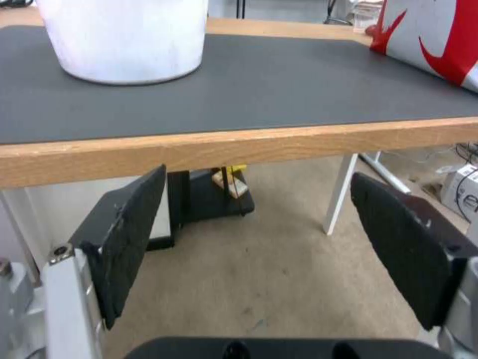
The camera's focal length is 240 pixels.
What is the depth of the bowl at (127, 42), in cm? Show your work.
True span ≈ 17.9 cm
Edges: (51, 42), (203, 42)
Span in the image = 203 - 51 = 152 px
Distance from the camera = focal length · true span / span in the image = 240 · 17.9 / 152 = 28.3 cm
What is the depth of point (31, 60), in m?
0.328
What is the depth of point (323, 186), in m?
1.578
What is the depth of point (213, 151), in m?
0.227
